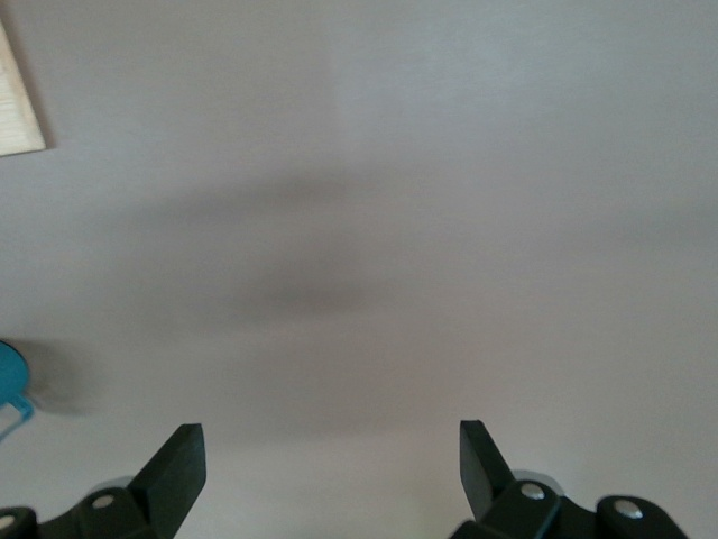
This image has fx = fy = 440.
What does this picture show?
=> It shows a mostly bare, pale surface with your two black gripper fingers at the bottom, and a blue object and a light wooden piece partly in view at the left.
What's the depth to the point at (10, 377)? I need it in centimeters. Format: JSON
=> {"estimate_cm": 45.2}
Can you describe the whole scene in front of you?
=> Your two black gripper fingers reach in from the bottom edge, open and with nothing between them, over a plain greyish surface marked by soft shadows. On the left edge, part of a blue object with a loop-like piece is visible. The corner of something pale and wooden shows at the upper left.
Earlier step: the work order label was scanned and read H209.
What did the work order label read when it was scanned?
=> The work order label read H209.
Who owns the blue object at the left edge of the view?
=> Can't tell from the photo.
